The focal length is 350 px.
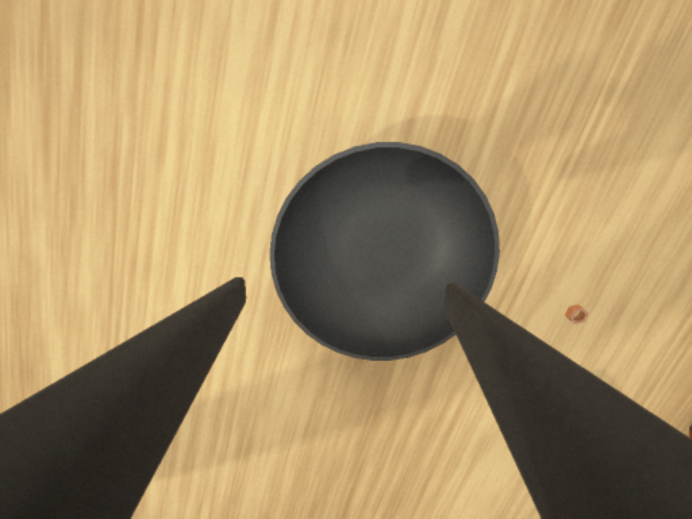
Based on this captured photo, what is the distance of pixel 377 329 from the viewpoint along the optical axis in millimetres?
261

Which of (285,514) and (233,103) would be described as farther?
(285,514)

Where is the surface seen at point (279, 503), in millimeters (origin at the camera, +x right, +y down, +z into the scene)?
(-66, 241, 344)

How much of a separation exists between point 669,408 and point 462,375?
0.190m

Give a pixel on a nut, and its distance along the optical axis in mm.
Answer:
(579,316), 278 mm

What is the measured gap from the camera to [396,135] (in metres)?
0.237

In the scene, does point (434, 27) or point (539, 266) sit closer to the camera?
point (434, 27)

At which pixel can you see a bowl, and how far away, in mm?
(381,249), 258 mm

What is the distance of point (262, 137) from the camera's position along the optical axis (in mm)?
237

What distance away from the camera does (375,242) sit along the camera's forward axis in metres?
0.256

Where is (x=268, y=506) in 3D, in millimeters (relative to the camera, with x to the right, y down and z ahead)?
(-77, 244, 345)

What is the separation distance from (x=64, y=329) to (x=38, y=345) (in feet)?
0.096

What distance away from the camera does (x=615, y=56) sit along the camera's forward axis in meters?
0.222

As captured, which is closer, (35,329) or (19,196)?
(19,196)

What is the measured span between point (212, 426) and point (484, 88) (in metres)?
0.348

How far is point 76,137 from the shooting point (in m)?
0.237

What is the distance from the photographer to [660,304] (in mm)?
277

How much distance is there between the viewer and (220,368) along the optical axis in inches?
11.61

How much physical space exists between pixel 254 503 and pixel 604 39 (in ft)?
1.551
